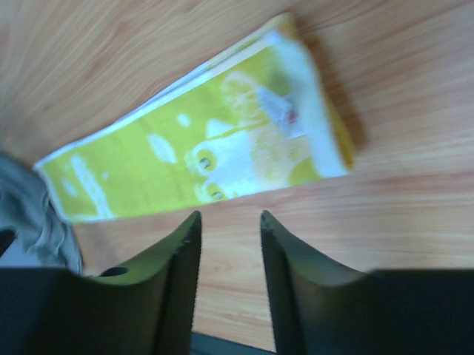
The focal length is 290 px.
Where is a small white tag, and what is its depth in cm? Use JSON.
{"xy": [277, 106], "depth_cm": 20.9}
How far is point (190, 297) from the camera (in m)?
0.108
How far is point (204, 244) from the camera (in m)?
0.366
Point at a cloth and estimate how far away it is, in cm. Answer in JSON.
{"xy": [249, 125], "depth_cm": 23.4}
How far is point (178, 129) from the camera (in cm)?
27.6
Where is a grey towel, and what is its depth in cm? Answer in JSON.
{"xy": [28, 214], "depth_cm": 54.2}
